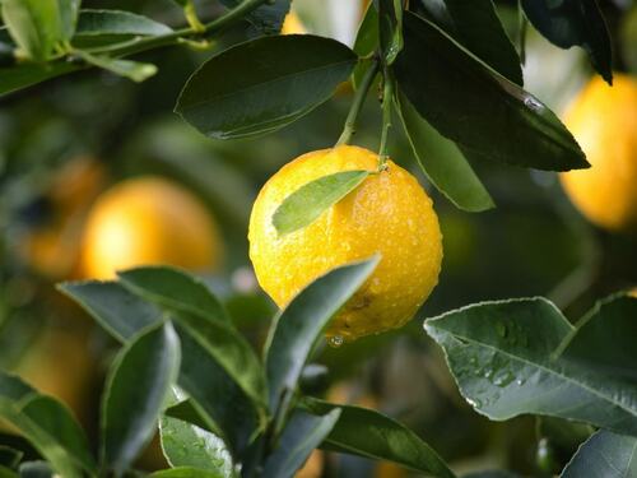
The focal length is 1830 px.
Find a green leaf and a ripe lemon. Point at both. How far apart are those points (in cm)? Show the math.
Green leaf: pixel (193, 358), depth: about 57.9 cm
Ripe lemon: pixel (350, 240), depth: about 62.9 cm
Gap in the image plane: about 6.3 cm
Depth gap = 62.9 - 57.9 = 5.0 cm
Straight-line distance = sqrt(gap in the image plane^2 + depth gap^2) = sqrt(6.3^2 + 5.0^2) = 8.0 cm
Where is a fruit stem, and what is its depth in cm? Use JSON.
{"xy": [385, 117], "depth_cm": 64.2}
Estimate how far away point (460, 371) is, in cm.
61.1
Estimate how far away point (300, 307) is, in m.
0.58
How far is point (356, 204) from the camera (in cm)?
63.2
